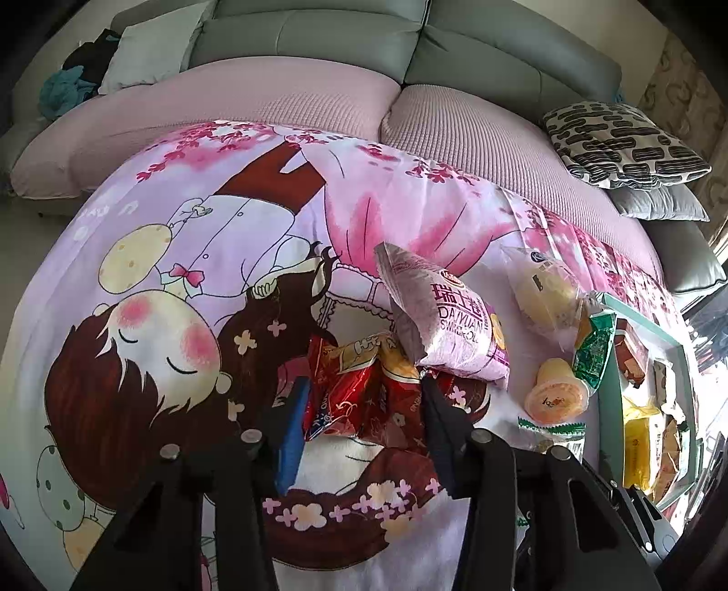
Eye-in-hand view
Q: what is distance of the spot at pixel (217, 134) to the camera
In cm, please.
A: about 25 centimetres
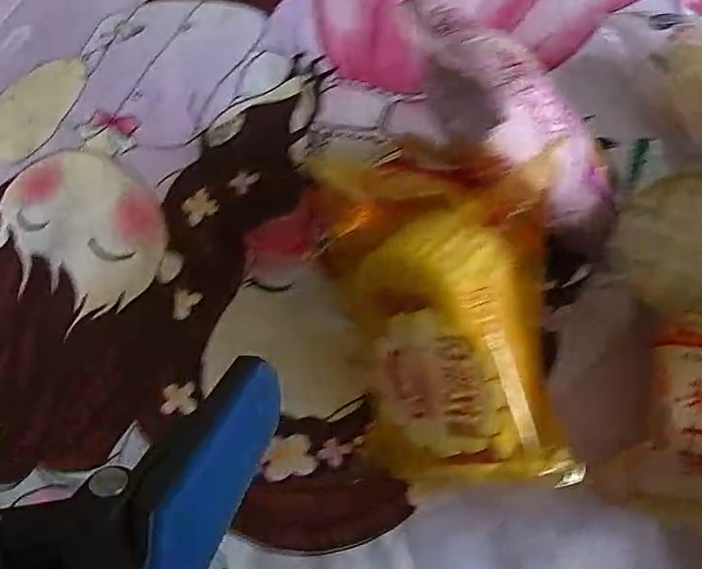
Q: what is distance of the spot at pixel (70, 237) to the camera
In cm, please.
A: about 22 centimetres
